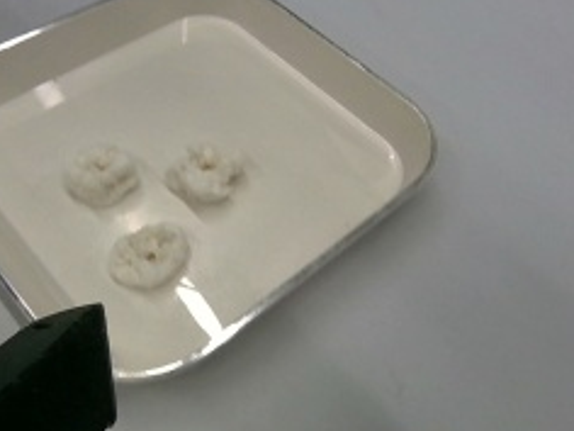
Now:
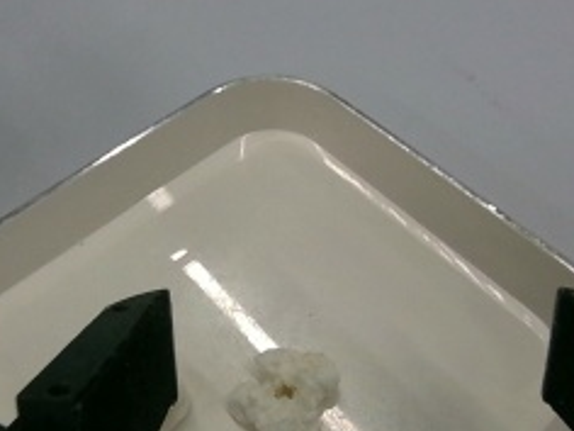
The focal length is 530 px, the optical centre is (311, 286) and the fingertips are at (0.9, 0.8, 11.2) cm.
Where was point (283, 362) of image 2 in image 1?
[206, 147]
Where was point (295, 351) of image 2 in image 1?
[215, 144]
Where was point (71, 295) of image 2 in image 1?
[45, 115]
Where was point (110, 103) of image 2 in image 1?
out of view
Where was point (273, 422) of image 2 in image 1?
[197, 180]
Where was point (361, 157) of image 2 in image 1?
[272, 36]
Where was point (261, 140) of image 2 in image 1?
[199, 22]
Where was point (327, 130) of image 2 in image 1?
[248, 14]
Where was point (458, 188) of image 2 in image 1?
[335, 50]
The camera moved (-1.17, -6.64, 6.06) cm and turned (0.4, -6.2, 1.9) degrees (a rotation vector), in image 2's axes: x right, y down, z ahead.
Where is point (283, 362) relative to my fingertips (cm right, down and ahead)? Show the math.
Same point in image 1: (206, 147)
Lens distortion: small
Corrected for the turn = (206, 147) rotated by (-0.4, 6.2, -1.9) degrees = (260, 156)
Parallax in y = 156 - 362 = -206 px
Pixels from centre = 156 - 286 = -130 px
Depth = (focal length × move down - pixels from centre × move ahead) / parallax = (530 × (-6.64) - (-130) × 6.06) / (-206) = (-3519.2 - (-787.8)) / (-206) = -2731.4 / (-206) = 13.3 cm
Right of the camera = (x - centre x) × depth / focal length = (283 - 311) × 13.3 / 530 = -0.7 cm
Down from the camera = (y - centre y) × depth / focal length = (362 - 286) × 13.3 / 530 = 1.9 cm
Offset = (right, down, depth) - fingertips = (-0.7, 1.9, 13.3) - (0.9, 0.8, 11.2) = (-1.6, 1.1, 2.1) cm
Between the fingers? no
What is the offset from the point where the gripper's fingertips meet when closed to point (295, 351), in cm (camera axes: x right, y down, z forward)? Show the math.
Same point in image 1: (215, 144)
Lens distortion: small
Corrected for the turn = (215, 144) rotated by (-0.4, 6.2, -1.9) degrees = (269, 152)
Parallax in y = 152 - 351 = -199 px
Pixels from centre = 152 - 286 = -134 px
Depth = (focal length × move down - pixels from centre × move ahead) / parallax = (530 × (-6.64) - (-134) × 6.06) / (-199) = (-3519.2 - (-812.04)) / (-199) = -2707.16 / (-199) = 13.6 cm
Right of the camera = (x - centre x) × depth / focal length = (295 - 311) × 13.6 / 530 = -0.4 cm
Down from the camera = (y - centre y) × depth / focal length = (351 - 286) × 13.6 / 530 = 1.7 cm
Offset = (right, down, depth) - fingertips = (-0.4, 1.7, 13.6) - (0.9, 0.8, 11.2) = (-1.3, 0.9, 2.4) cm
Between the fingers? no
